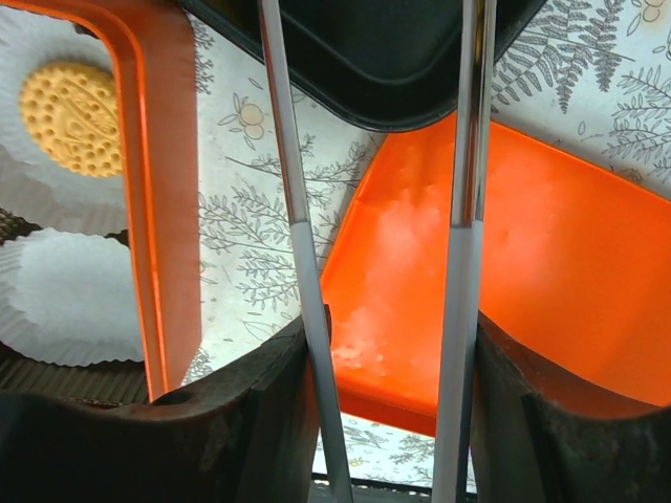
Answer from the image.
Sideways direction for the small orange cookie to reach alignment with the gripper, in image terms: right.
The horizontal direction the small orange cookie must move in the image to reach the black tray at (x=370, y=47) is right.
